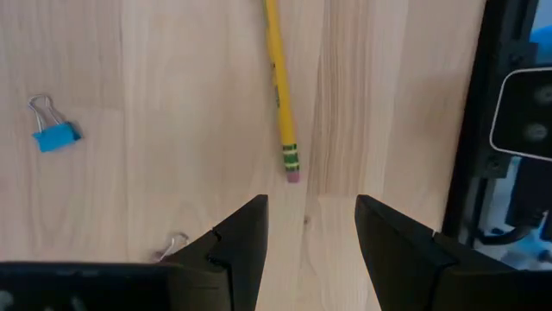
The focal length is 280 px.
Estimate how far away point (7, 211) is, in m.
0.129
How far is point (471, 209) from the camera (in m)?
0.177
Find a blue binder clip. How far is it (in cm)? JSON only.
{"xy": [56, 136], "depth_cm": 12.4}
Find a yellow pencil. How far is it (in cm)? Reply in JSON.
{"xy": [282, 117], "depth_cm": 14.2}
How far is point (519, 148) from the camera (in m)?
0.147
